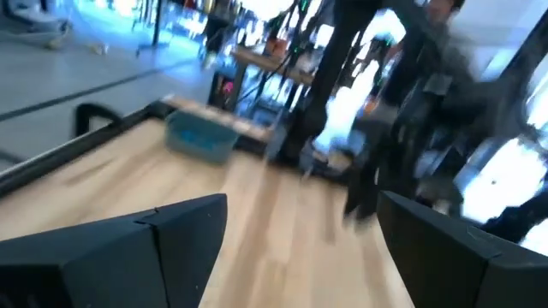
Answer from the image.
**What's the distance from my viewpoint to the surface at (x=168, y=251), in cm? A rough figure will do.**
6 cm

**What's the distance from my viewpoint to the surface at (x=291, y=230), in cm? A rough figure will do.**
51 cm

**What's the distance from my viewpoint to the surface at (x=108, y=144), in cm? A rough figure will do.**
54 cm

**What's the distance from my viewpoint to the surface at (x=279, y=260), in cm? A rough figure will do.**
44 cm

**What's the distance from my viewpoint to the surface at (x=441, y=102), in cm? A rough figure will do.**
33 cm

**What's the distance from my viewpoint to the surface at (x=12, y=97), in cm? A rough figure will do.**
202 cm

